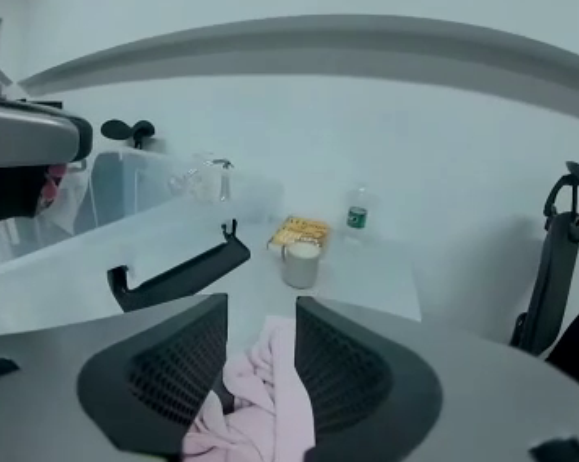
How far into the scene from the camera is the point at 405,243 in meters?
0.901

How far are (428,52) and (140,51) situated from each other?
1.343 meters

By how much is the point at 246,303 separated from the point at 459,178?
777 mm

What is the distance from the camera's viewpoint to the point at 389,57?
67.3 cm

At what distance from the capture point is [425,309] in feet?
3.196

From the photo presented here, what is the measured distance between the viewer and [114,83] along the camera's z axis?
1.067 meters

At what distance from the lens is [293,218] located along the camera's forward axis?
3.164 ft

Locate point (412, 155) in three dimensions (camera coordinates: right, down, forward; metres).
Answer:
(0.424, -0.243, 0.778)

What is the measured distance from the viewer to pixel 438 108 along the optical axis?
69.1 centimetres

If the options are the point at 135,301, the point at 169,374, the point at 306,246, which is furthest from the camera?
the point at 306,246

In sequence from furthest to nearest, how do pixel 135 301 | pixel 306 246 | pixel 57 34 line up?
pixel 57 34 > pixel 306 246 > pixel 135 301

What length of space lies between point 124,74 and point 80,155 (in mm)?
1476

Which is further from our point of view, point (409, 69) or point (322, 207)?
point (322, 207)

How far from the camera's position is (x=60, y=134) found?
0.297ft

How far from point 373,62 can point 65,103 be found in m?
2.173

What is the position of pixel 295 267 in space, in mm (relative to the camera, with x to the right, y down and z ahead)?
(14, 90, 616)

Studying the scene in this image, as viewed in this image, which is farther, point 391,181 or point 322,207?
point 322,207

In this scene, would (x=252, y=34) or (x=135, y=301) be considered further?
(x=252, y=34)

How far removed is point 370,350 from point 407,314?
1.925ft

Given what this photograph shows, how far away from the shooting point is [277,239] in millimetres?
799

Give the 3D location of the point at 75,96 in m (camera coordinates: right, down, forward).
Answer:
(-1.565, -0.926, 1.225)

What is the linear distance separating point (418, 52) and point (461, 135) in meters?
0.307

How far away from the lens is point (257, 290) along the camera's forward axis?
61.5 cm
